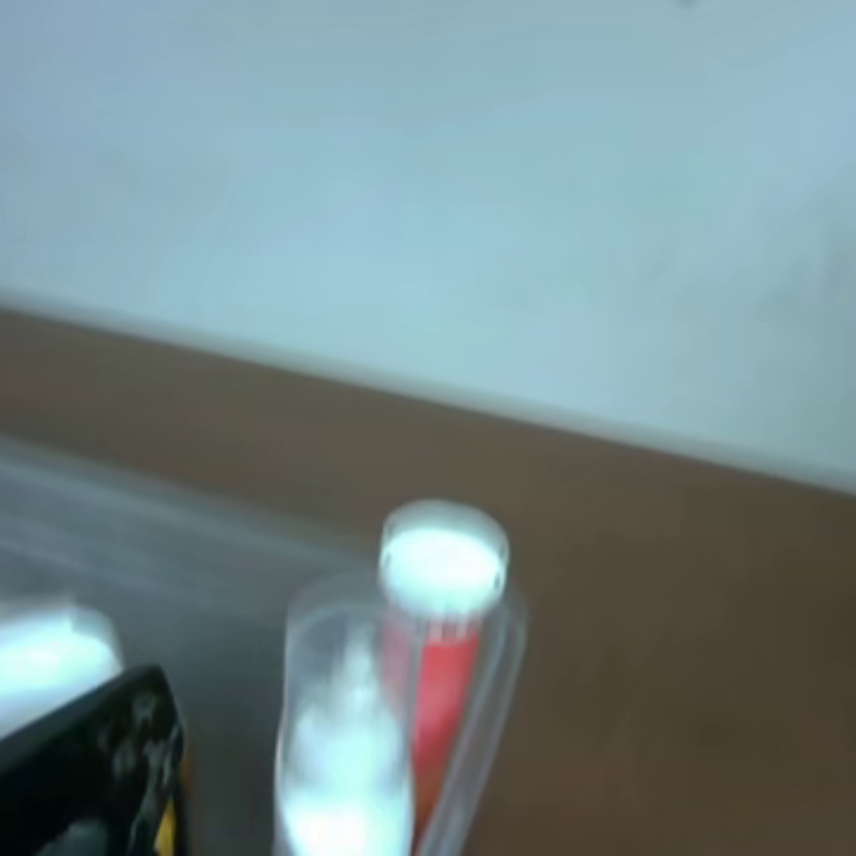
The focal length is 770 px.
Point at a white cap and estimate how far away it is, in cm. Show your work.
Location: (445, 543)
Edge pixels: (381, 559), (507, 559)
Size in the image = 507 - 381 = 126 px
Actual size ~ 3.4 cm
Distance from the camera = focal length * actual size / size in the image = 770 * 3.4 / 126 = 20.8 cm
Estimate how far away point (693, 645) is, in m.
0.419
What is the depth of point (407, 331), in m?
0.632
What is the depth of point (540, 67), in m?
0.543
